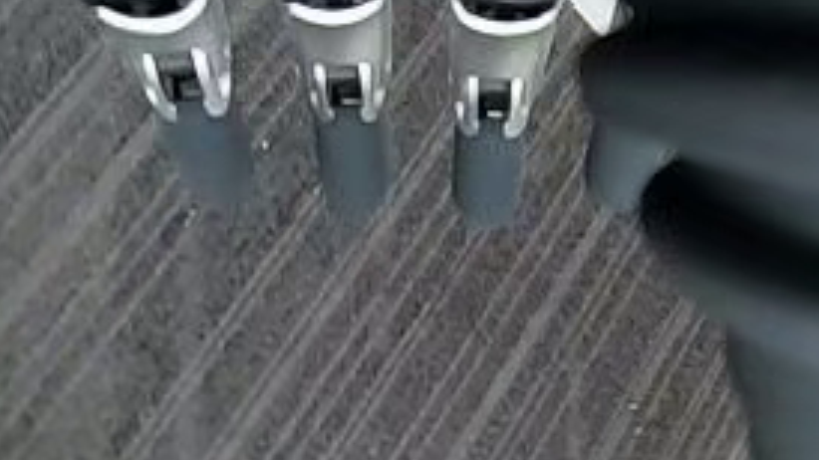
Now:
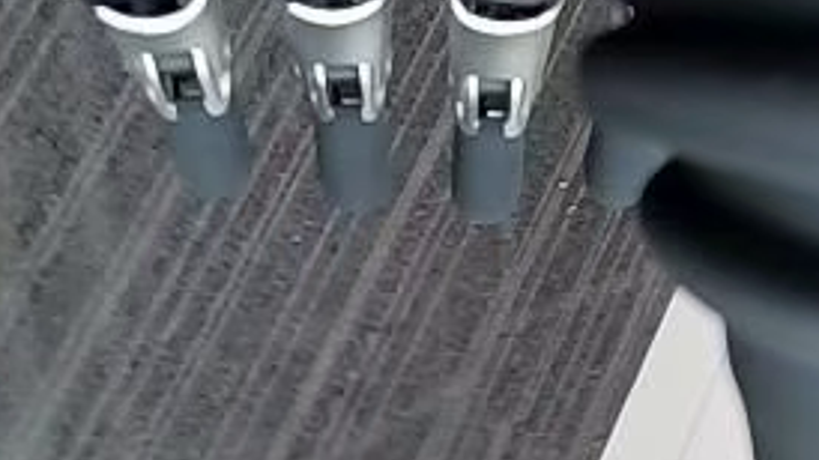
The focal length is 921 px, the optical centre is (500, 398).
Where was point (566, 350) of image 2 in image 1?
out of view
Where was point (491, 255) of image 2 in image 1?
out of view
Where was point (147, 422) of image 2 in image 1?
out of view
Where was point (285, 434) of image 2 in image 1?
out of view
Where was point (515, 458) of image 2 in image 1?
out of view
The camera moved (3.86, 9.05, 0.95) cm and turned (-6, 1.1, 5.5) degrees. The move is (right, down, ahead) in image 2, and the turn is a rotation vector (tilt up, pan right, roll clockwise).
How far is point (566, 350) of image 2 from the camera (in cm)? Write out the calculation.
In image 1: out of view, so can't triangulate
Estimated depth ≈ 75.8 cm
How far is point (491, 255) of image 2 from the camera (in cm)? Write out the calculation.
In image 1: out of view, so can't triangulate
Estimated depth ≈ 71.6 cm
